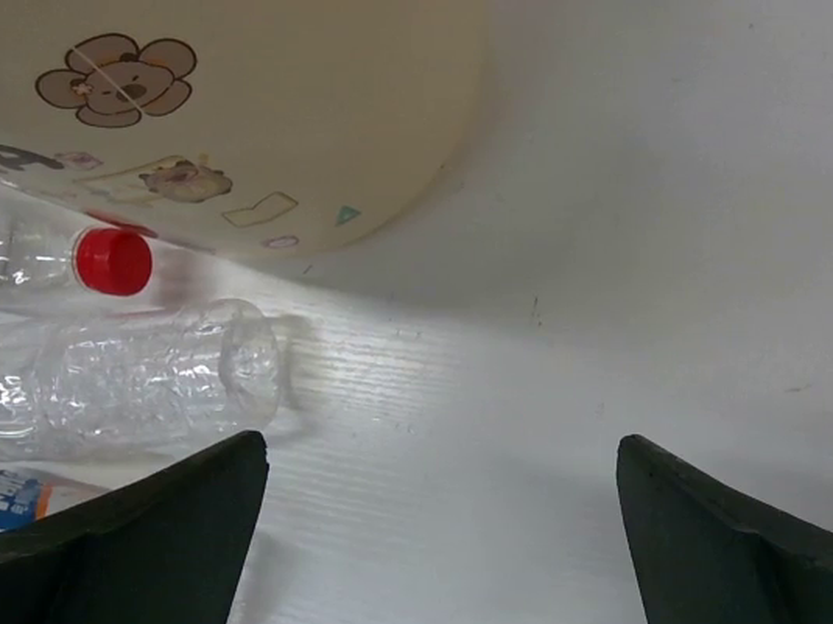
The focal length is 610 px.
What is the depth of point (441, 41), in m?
0.208
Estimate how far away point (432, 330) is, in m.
0.297
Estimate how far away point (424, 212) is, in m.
0.302
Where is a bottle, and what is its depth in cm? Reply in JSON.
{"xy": [72, 388], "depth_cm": 32.3}
